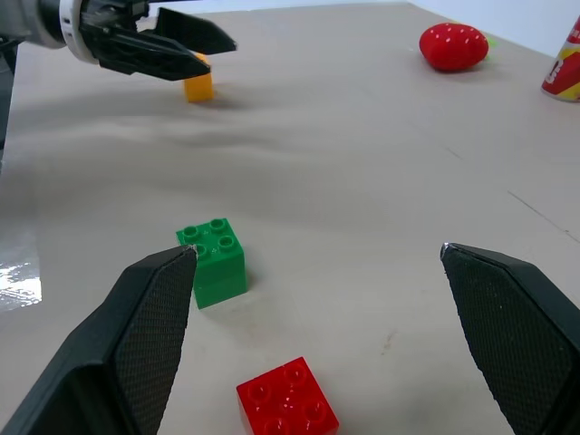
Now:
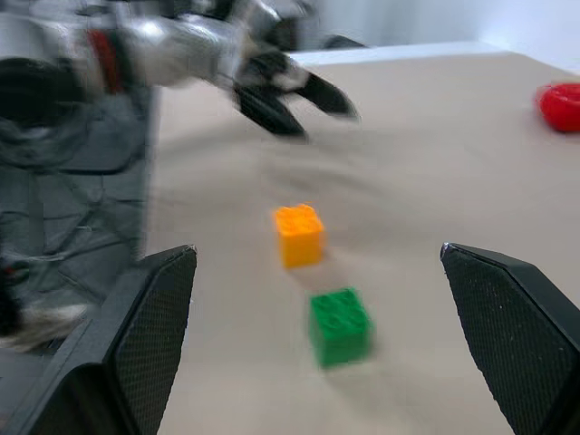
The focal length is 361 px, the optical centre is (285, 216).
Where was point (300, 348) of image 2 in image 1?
hidden
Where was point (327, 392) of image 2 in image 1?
[204, 328]
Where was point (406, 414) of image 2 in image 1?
[285, 335]
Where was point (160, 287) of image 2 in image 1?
on the gripper
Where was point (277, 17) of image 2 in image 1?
out of view
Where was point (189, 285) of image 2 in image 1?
on the gripper
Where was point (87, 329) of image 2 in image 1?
on the gripper
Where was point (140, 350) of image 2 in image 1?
on the gripper
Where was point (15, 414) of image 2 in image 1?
on the gripper
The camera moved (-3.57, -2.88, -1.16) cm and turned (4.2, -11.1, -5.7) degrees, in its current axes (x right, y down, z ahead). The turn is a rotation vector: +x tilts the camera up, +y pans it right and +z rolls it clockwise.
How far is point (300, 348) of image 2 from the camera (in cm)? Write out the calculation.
Same point in image 1: hidden, so can't triangulate
Depth: about 22.5 cm
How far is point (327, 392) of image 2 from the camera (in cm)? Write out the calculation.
Same point in image 1: (204, 328)
Lens distortion: small
With the camera's turn undone = (204, 328) rotated by (-4.2, 11.1, 5.7) degrees = (262, 349)
Shift in x = 262 - 327 = -65 px
Pixels from centre = 262 - 285 = -23 px
Depth = (focal length * move right - pixels from centre * move ahead) / shift = (361 * (-3.57) - (-23) * (-1.16)) / (-65) = (-1288.77 - 26.68) / (-65) = -1315.45 / (-65) = 20.2 cm
